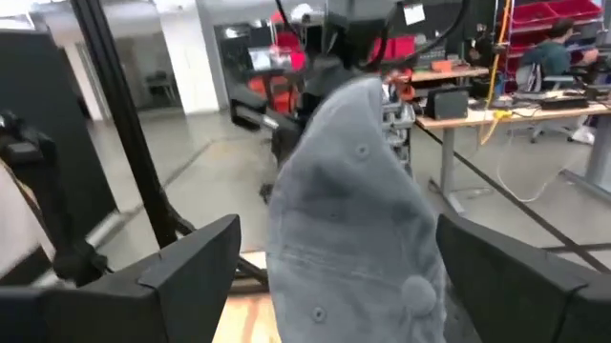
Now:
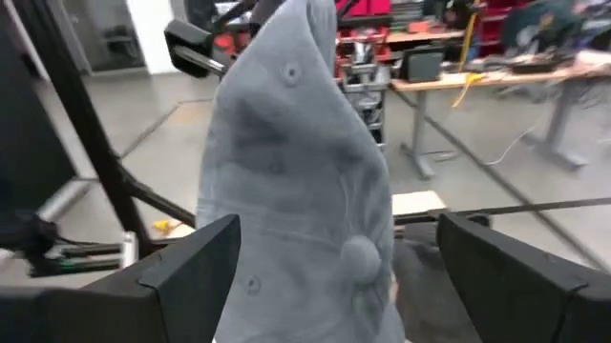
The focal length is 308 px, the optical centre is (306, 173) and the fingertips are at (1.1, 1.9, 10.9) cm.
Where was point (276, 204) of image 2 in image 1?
[335, 247]
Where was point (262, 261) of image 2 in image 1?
[326, 295]
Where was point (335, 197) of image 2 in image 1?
[391, 244]
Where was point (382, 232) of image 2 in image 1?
[436, 273]
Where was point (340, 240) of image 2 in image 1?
[396, 279]
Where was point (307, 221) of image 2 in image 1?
[365, 262]
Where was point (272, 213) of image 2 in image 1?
[332, 255]
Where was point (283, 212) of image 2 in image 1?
[342, 254]
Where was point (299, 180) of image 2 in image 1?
[358, 228]
